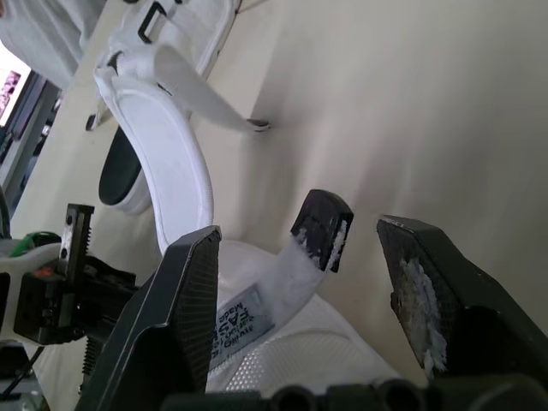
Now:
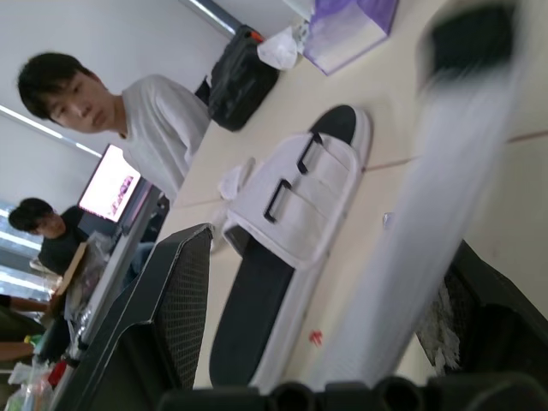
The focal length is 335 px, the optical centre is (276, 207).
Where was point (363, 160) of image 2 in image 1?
[237, 3]
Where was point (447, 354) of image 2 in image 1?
on the gripper
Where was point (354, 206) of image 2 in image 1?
[226, 43]
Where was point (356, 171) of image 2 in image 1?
[230, 11]
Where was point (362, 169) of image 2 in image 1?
[235, 12]
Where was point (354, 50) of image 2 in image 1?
out of view
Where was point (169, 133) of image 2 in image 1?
[58, 13]
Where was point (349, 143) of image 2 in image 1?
out of view
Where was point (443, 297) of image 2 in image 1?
on the gripper
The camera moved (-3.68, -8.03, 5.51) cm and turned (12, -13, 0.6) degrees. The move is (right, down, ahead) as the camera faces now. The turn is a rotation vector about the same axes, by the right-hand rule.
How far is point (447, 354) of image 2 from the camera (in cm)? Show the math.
Same point in image 1: it moves with the camera, so can't triangulate
Depth ≈ 7.4 cm
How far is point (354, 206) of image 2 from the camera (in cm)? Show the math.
Same point in image 1: (226, 43)
Lens distortion: small
With the camera's turn undone = (226, 43) rotated by (-12, 13, -0.6) degrees = (302, 124)
Shift in y = 124 - 206 = -82 px
Pixels from centre = 124 - 207 = -83 px
Depth = (focal length × move down - pixels from centre × move ahead) / shift = (335 × (-8.03) - (-83) × 5.51) / (-82) = (-2690.05 - (-457.33)) / (-82) = -2232.72 / (-82) = 27.2 cm
